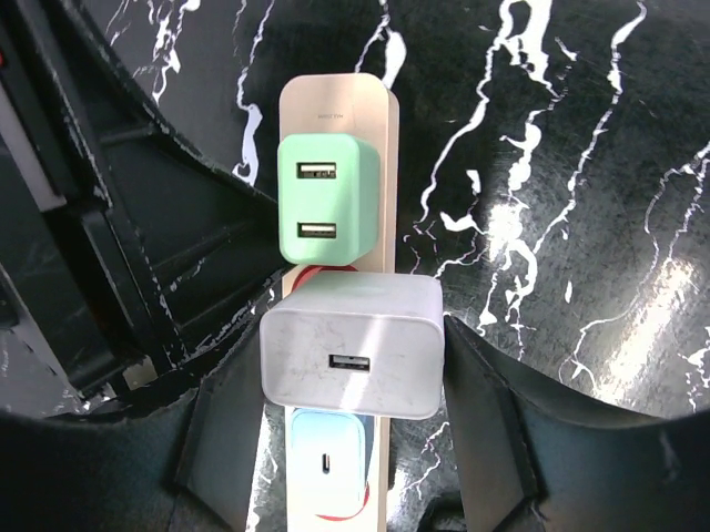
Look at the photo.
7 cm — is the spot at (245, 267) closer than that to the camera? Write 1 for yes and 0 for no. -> 0
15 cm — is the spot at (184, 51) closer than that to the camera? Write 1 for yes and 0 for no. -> 0
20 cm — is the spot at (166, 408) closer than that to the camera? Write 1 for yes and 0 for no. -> 1
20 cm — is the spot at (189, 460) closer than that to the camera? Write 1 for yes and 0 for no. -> 1
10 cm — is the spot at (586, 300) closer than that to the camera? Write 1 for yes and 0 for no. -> 0
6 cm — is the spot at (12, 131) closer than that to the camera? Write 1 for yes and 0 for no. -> 0
